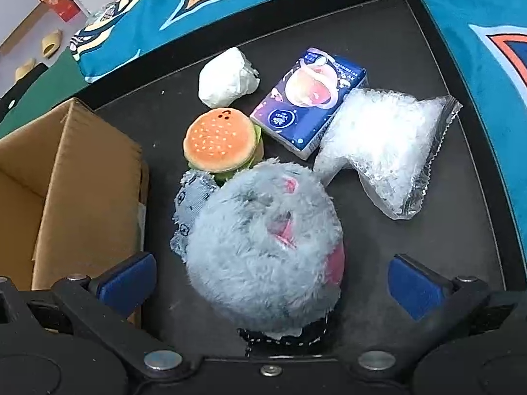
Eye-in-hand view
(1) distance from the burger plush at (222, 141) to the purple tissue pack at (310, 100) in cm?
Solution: 6.5
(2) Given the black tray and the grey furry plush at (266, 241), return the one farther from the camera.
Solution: black tray
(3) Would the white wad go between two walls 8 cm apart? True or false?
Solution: true
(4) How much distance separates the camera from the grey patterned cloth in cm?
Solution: 23.8
